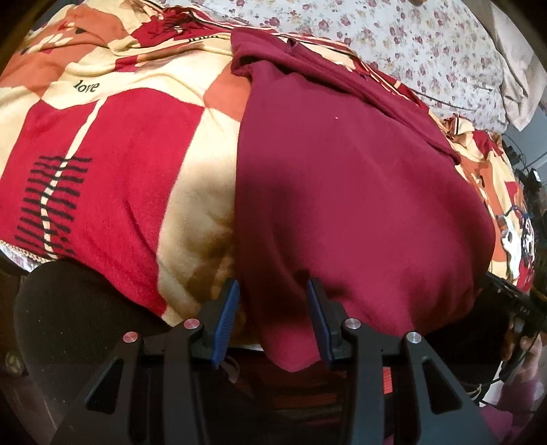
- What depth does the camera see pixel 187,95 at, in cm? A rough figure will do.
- 15 cm
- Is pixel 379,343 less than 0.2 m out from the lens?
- Yes
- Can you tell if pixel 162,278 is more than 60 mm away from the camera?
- Yes
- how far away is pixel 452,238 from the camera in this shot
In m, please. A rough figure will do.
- 0.17 m
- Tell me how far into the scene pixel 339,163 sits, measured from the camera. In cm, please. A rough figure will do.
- 16 cm
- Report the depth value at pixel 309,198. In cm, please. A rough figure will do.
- 14 cm
